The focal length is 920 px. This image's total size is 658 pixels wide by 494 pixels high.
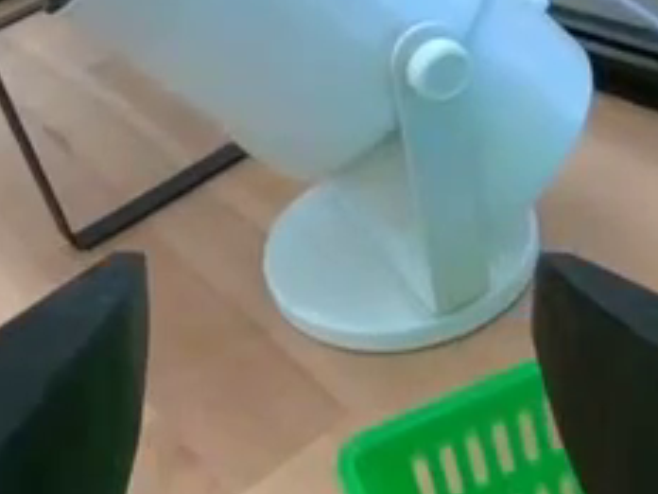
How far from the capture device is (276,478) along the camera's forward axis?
292 mm

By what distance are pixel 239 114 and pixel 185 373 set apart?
0.108 meters

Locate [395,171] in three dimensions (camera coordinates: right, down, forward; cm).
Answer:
(1.9, -2.3, 27.5)

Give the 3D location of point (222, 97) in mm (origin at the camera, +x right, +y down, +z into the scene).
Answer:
(-31, -44, 266)

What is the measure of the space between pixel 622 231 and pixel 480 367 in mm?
81

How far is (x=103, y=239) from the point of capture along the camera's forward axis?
0.410 metres

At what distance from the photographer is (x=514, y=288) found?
323 mm

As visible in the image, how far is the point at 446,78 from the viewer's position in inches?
9.55

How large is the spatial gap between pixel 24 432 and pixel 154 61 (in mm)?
209

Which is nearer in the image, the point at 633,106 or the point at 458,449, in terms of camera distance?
the point at 458,449

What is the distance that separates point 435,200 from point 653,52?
18.0 cm

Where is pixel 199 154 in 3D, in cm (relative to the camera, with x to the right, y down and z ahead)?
(-6.4, -4.6, 45.1)

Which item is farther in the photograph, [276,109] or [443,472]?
[276,109]

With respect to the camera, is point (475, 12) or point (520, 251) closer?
point (475, 12)

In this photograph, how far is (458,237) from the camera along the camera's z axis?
0.287 metres

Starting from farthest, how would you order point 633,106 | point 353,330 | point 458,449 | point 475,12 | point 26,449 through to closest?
1. point 633,106
2. point 353,330
3. point 475,12
4. point 458,449
5. point 26,449

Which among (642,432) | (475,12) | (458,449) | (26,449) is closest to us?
(26,449)

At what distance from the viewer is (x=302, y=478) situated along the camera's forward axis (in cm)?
29.0

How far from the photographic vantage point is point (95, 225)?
41.4 centimetres

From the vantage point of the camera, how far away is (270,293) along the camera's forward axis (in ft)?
1.180

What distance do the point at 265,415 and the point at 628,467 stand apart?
0.753 ft

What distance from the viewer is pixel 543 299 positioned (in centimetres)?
10.8

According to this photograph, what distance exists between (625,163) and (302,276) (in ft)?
0.453
